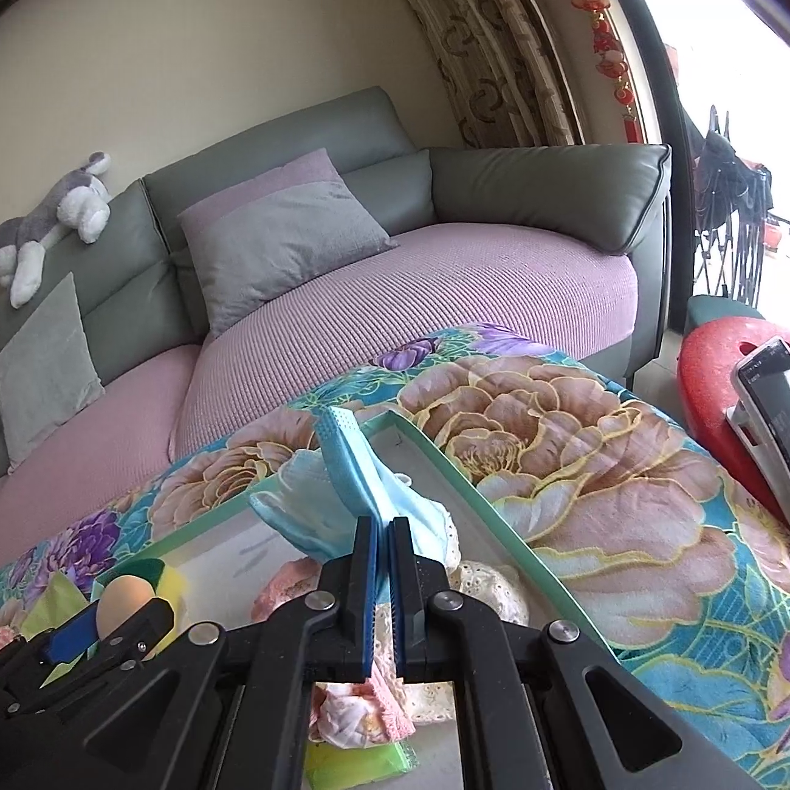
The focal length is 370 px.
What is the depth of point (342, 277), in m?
0.635
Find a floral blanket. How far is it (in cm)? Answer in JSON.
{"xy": [558, 434], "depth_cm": 22.5}
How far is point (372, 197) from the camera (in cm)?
84.2
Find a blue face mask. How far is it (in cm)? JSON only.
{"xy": [321, 527], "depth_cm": 14.1}
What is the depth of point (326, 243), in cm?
66.9
